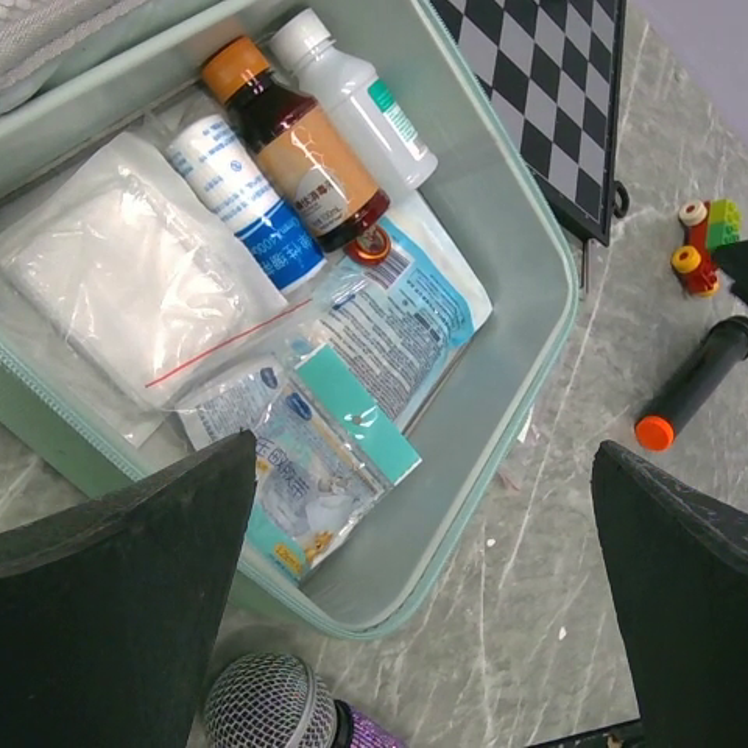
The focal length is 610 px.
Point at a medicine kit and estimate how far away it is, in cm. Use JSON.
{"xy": [156, 299], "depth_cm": 25.2}
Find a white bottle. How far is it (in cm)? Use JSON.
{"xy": [343, 81], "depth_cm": 30.6}
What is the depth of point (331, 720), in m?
0.270
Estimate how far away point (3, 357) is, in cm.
16.5
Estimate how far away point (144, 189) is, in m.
0.255
